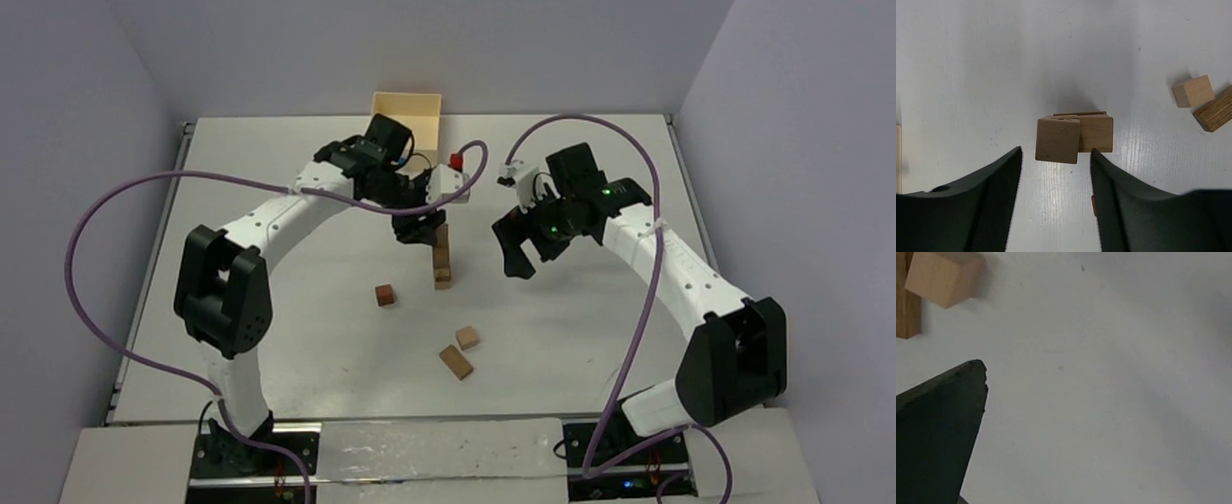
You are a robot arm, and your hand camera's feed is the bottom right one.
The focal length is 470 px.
The spot at (1126, 438) is it farther from camera than the spot at (1165, 269)? True or false?
=> True.
The spot at (922, 263) is it farther from camera than the spot at (916, 423)? True or false?
=> True.
The spot at (935, 486) is it farther from camera than the spot at (1222, 366)? True or false?
=> False.
How far is the spot at (992, 328) from where the picture was taken? Round it. Write numbers in words.
=> Thirty-one centimetres.
The spot at (935, 486) to the spot at (1222, 366), how far? Round it. Write numbers in words.
=> Twenty centimetres.
